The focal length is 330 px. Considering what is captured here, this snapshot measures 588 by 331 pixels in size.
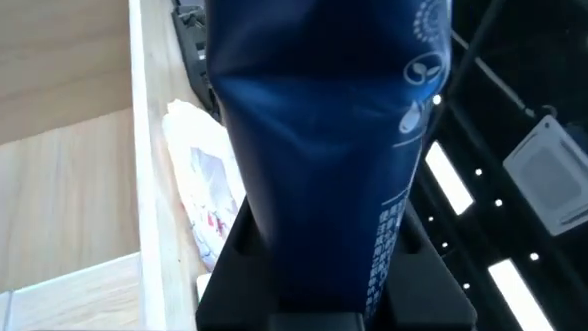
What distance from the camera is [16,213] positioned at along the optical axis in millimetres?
1000

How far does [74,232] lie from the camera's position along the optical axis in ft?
3.08

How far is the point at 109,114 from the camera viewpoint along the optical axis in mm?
1111

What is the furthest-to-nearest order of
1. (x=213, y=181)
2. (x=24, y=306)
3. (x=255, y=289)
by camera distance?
(x=213, y=181), (x=24, y=306), (x=255, y=289)

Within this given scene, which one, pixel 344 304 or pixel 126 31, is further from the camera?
pixel 126 31

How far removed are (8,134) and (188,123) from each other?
93.0cm

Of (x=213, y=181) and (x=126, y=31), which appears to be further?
(x=126, y=31)

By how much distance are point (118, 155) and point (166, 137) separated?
0.76 m

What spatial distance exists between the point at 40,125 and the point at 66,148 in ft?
0.34

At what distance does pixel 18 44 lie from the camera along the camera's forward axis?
0.85 m

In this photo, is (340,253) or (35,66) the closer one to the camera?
(340,253)

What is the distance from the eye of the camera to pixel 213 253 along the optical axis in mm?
455

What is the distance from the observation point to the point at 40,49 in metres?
0.88

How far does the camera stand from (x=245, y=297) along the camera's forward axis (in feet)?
0.23

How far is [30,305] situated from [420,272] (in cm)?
38.4

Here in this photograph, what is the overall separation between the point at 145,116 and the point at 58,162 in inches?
35.49

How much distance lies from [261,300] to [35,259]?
1120 millimetres

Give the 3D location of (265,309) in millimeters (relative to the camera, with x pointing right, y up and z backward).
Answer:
(-6, -30, -68)

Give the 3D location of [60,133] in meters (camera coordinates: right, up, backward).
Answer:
(-0.784, 0.107, -1.105)

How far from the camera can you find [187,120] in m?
0.49

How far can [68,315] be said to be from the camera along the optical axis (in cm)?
30.2

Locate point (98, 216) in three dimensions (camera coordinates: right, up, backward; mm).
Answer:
(-569, -149, -958)

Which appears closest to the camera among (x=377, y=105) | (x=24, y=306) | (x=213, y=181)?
(x=377, y=105)
